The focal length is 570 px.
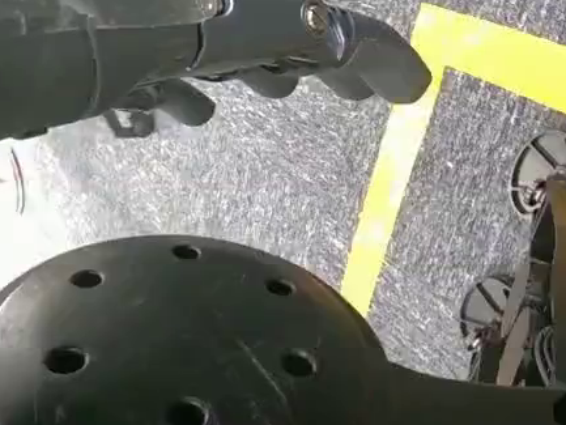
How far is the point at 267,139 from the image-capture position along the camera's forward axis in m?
1.049

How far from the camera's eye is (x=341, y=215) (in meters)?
0.909

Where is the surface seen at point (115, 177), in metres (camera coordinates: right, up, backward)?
(-0.500, 0.105, -1.688)

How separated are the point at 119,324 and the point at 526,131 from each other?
0.593 metres

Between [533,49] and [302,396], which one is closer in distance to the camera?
[302,396]

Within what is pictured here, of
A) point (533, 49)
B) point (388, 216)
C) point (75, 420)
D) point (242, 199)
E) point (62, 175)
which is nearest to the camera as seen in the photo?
point (75, 420)

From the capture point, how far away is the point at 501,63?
2.128ft

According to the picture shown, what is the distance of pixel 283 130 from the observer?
1005mm

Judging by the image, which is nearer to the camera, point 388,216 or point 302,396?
point 302,396

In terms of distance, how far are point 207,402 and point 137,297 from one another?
0.135 feet

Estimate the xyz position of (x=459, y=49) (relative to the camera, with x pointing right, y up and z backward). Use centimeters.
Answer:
(21.3, 19.7, -69.2)

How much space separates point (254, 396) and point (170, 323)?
0.102 ft

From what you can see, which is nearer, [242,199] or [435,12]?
[435,12]

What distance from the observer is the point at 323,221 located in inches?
37.50

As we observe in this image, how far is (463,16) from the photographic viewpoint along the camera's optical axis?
683 mm

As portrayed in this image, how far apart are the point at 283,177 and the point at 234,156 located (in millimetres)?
164

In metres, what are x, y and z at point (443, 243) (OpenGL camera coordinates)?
(0.213, -0.042, -0.756)

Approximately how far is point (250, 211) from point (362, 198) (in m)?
0.321

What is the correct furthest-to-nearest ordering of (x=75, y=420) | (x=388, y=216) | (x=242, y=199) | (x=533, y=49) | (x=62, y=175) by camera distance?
(x=62, y=175) → (x=242, y=199) → (x=388, y=216) → (x=533, y=49) → (x=75, y=420)

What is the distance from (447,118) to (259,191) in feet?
1.507

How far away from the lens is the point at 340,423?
0.133 m

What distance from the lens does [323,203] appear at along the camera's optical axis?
3.102 feet

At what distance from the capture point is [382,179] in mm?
827
